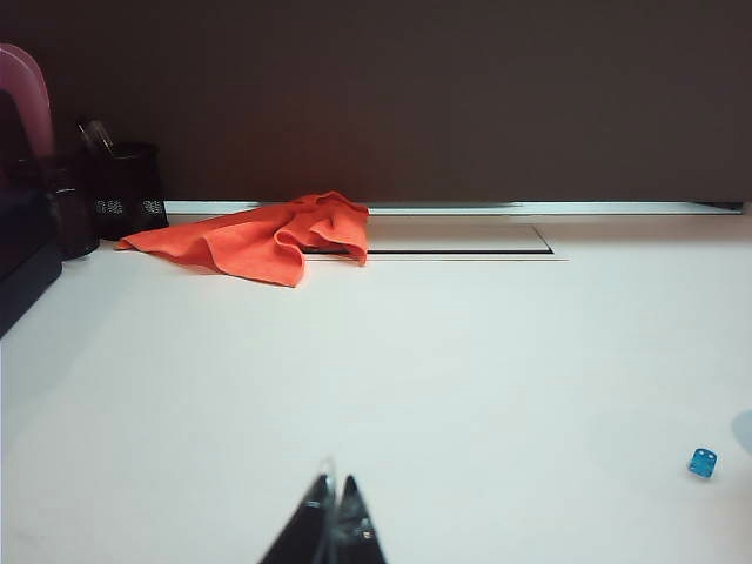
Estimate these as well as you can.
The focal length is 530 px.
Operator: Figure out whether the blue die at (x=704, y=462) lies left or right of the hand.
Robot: right
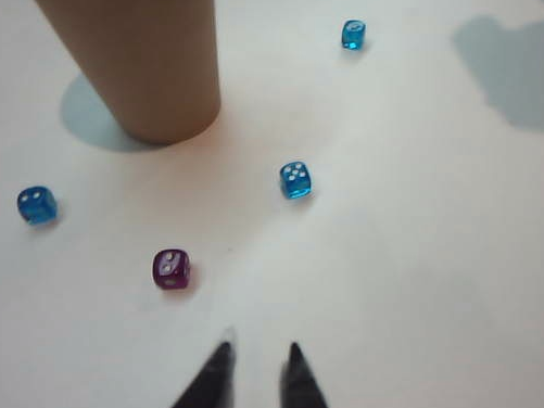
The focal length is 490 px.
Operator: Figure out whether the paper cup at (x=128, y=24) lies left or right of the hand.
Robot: left
